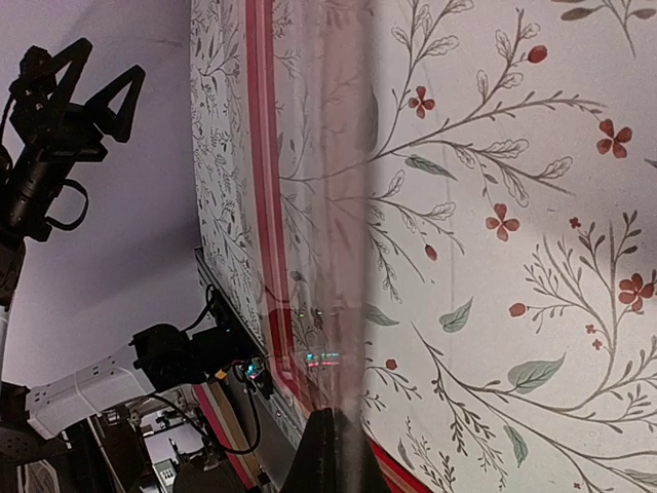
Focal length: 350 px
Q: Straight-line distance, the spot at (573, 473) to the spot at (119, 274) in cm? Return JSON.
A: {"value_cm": 66.6}
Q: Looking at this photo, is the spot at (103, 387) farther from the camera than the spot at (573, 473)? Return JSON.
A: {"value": true}
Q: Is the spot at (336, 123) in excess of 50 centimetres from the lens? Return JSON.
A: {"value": false}
